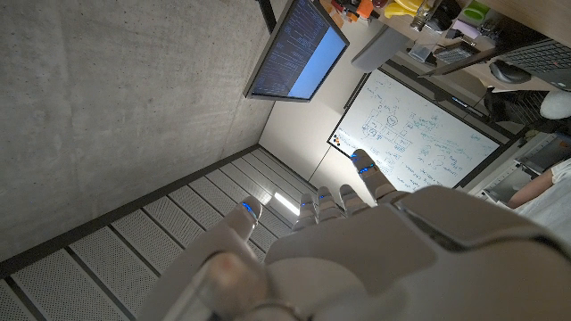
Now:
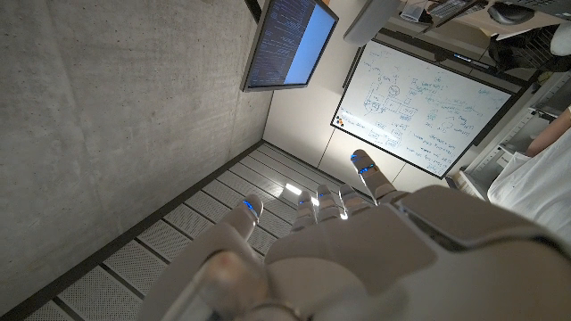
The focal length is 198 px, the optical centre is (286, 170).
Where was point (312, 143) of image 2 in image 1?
[307, 156]
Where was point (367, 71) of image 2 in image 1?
[369, 97]
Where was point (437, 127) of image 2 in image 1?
[428, 162]
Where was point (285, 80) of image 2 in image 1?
[290, 93]
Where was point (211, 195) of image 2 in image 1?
[196, 192]
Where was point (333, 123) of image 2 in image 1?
[329, 141]
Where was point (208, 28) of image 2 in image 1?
[220, 27]
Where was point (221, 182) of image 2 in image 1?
[210, 180]
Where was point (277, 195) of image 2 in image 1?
[264, 203]
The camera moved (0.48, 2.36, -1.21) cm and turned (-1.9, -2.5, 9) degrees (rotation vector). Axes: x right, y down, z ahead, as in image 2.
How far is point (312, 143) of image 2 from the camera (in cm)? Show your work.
Match in image 1: (307, 156)
Lens distortion: small
Without the rotation = (307, 156) rotated by (1.9, 2.5, -9) degrees = (313, 145)
Disparity in y = 145 − 143 = 2 px, too small to triangulate
Estimated depth ≈ 254.1 cm
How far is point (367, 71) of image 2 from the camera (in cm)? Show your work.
Match in image 1: (369, 97)
Lens distortion: small, but non-square pixels can throw off triangulation
Estimated depth ≈ 180.3 cm
